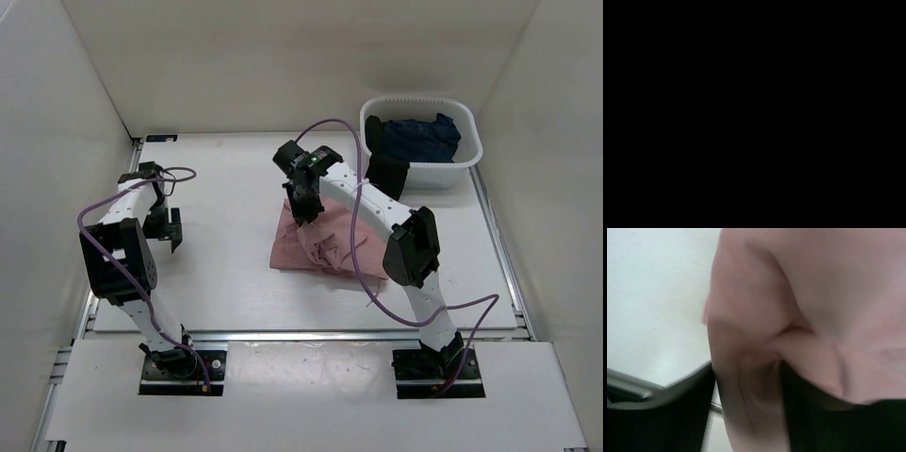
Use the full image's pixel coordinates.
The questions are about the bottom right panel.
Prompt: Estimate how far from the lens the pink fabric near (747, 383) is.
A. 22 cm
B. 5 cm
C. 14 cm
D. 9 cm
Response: C

